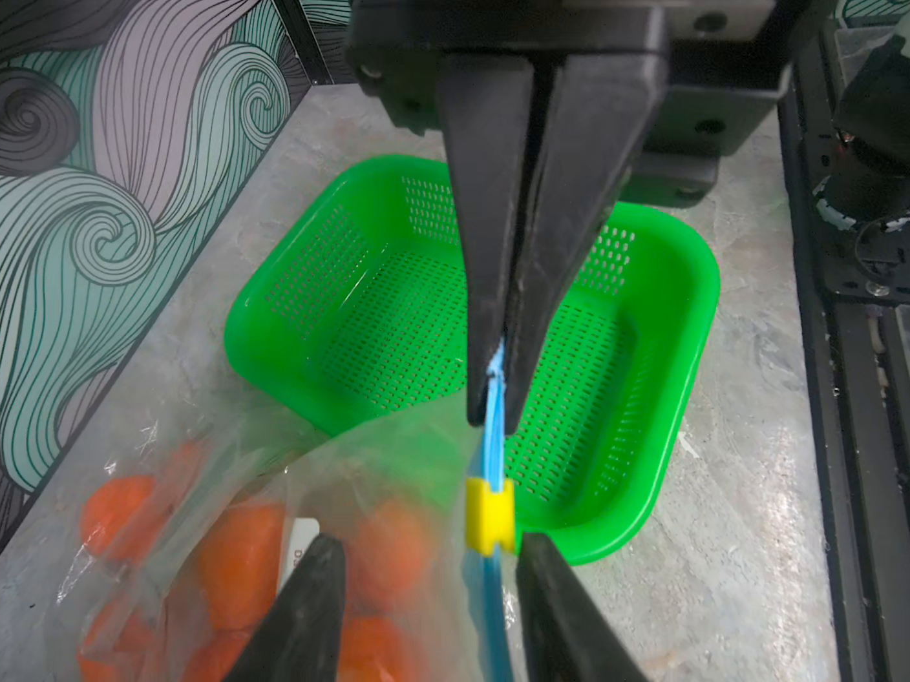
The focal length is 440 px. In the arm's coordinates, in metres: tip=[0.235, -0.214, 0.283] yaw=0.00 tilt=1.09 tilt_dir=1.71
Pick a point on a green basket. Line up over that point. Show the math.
Green basket: pixel (347, 317)
Spot straight below the gripper: (530, 601)
Error right in the image ≈ -0.169 m
Error up in the image ≈ 0.254 m
Image right, in the arm's axes = (cos(yaw), sin(yaw)) = (cos(0.00), sin(0.00)) = (1.000, 0.000)
Image up, in the arm's axes = (-sin(yaw), cos(yaw)) = (0.000, 1.000)
Move = error right × image right + error up × image up = -0.169 × (1.000, 0.000) + 0.254 × (0.000, 1.000) = (-0.169, 0.254) m
Goal = tip + move = (0.235, -0.214) + (-0.169, 0.254) = (0.066, 0.040) m
Length of the move = √((-0.169)² + 0.254²) = 0.305 m
Lined up already (within 0.02 m)? 0.305 ≥ 0.02, so no
